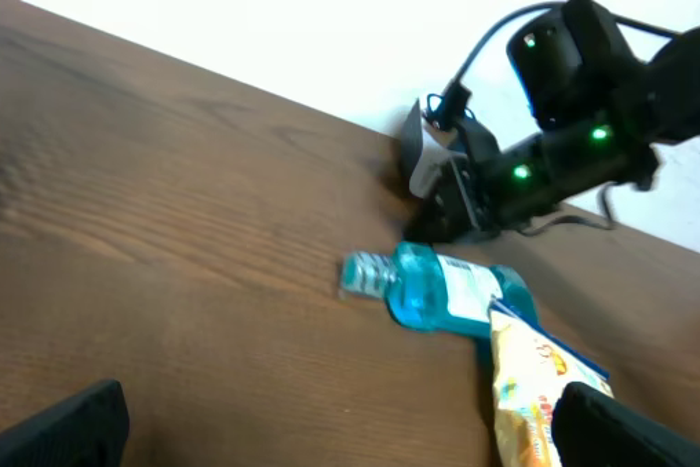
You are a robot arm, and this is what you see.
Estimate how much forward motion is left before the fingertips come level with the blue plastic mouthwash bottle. About 9.2 inches, forward only.
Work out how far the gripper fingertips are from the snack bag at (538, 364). Approximately 10.8 inches.
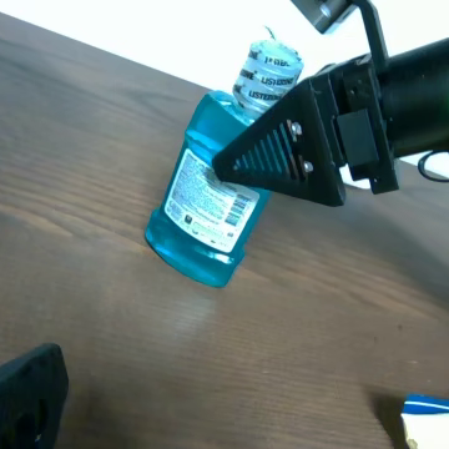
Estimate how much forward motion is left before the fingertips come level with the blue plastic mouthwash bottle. About 7.1 inches, forward only.
